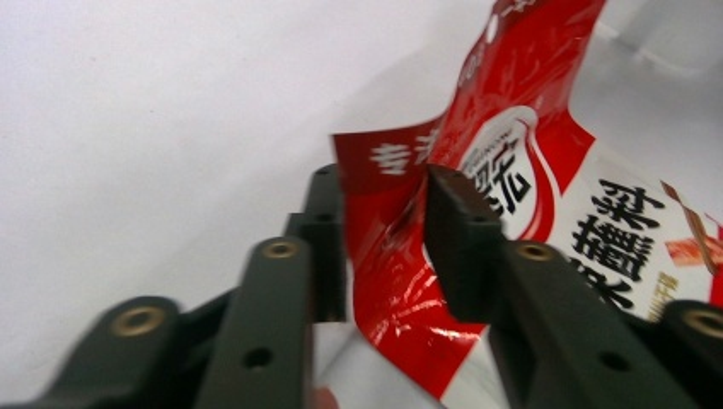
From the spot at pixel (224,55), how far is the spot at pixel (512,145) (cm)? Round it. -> About 14 cm
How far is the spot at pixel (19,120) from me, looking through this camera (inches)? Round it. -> About 6 in
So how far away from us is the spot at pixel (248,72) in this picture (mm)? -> About 178 mm
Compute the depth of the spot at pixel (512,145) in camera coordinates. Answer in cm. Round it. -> About 17 cm
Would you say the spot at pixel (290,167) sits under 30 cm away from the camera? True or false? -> True
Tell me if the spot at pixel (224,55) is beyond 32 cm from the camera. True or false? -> False
